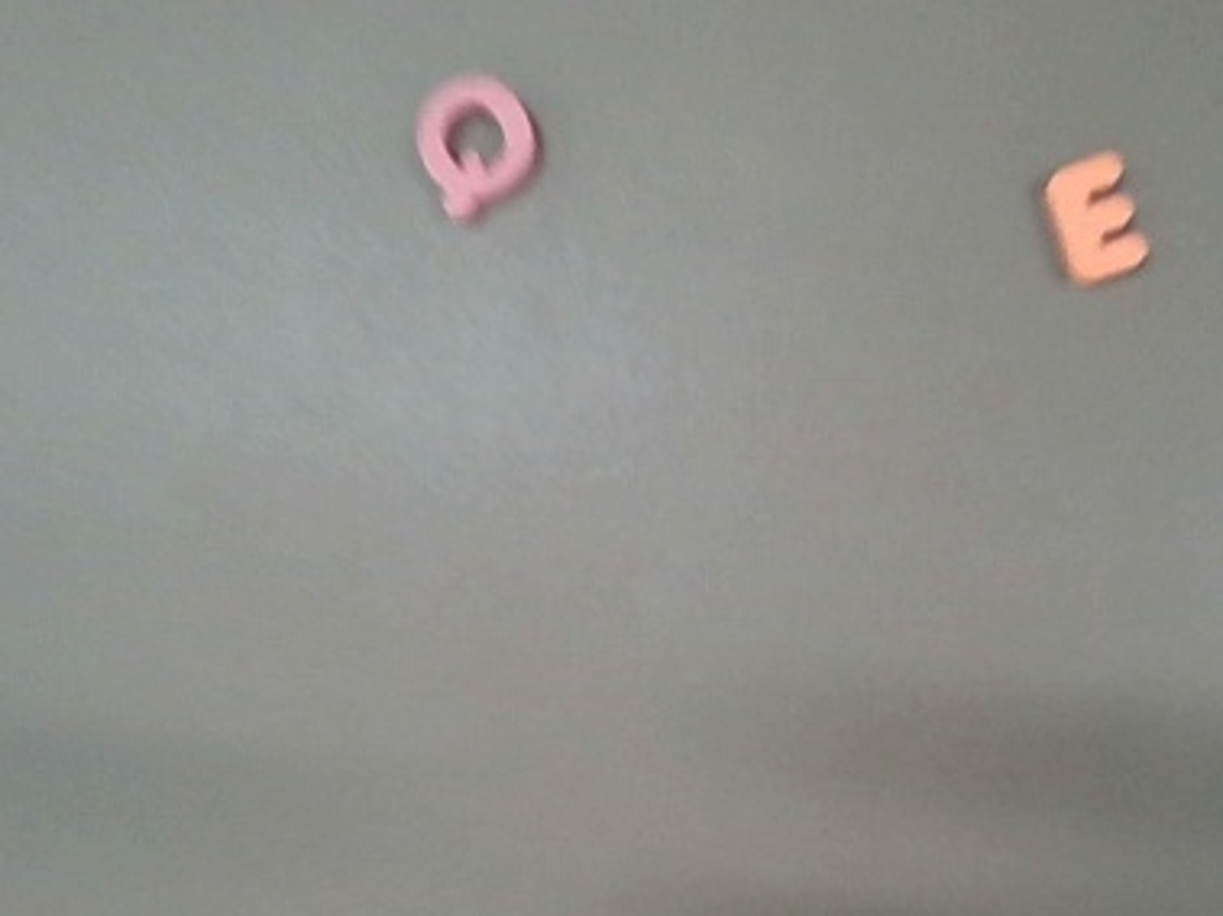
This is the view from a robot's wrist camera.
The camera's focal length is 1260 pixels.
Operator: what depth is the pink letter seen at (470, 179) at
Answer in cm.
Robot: 35.2cm or so.
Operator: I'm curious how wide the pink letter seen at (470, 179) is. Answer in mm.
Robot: About 33mm.
